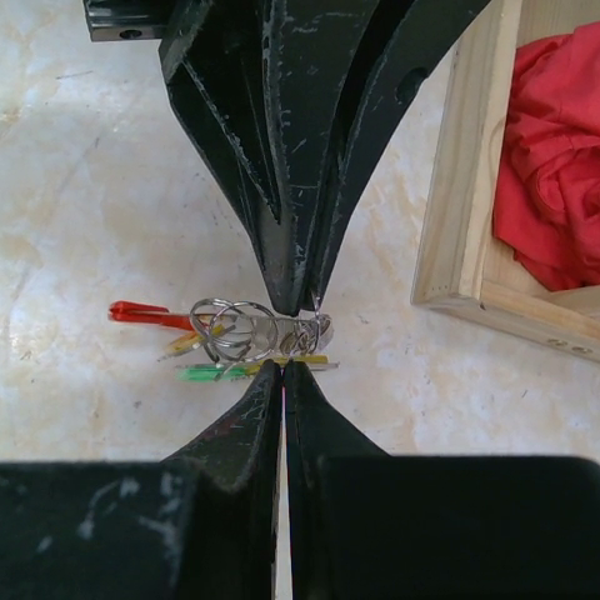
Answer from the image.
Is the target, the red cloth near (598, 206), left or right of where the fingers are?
right

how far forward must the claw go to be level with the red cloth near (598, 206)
172 mm.

